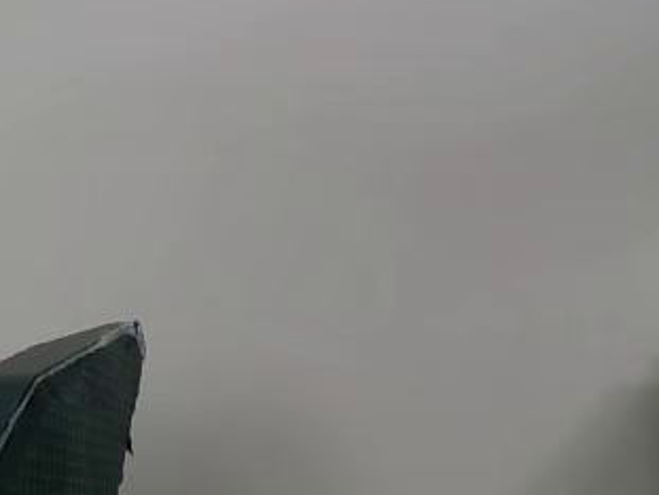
Depth reading at the spot at column 577, row 445? Reply in plain English.
Answer: Close to 10.1 cm.
closer to camera: the spot at column 473, row 396 or the spot at column 87, row 464? Reply in plain English.
Answer: That's the spot at column 87, row 464.
Could you estimate how far the spot at column 619, row 424 is from the camera? Reply in plain English.
Answer: It's about 10.2 cm away.
